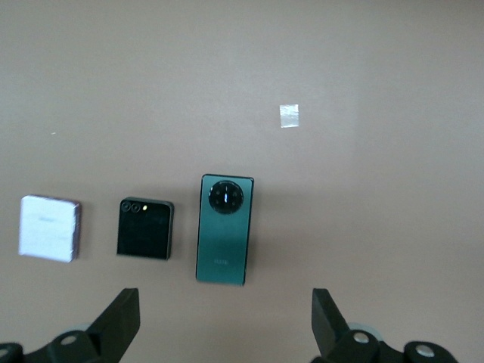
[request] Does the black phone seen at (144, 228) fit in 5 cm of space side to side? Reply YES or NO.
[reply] NO
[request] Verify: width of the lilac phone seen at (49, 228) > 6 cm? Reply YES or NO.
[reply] YES
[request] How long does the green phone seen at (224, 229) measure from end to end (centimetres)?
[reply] about 15.1 cm
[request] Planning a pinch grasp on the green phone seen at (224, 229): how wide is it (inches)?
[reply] about 2.6 in
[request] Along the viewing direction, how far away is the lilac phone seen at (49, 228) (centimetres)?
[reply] about 40.7 cm
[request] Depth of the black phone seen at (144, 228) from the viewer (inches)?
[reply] about 16.1 in
